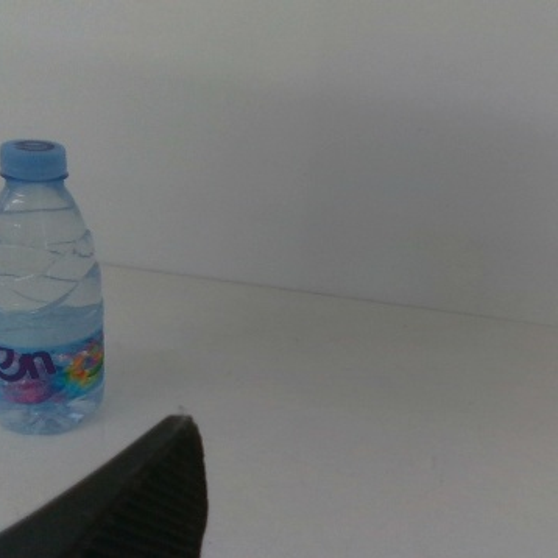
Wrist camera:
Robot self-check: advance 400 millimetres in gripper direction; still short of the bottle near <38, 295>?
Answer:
Nope
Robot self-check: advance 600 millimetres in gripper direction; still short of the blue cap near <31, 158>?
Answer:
Nope
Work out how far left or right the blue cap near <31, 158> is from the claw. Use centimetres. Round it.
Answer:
left: 19
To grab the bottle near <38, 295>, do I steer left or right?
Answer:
left
